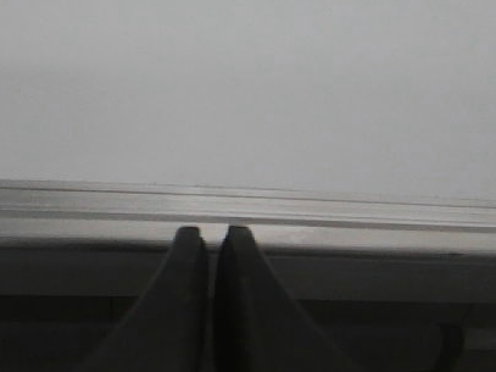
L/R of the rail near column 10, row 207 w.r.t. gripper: Left.
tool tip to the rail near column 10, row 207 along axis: 2 inches.
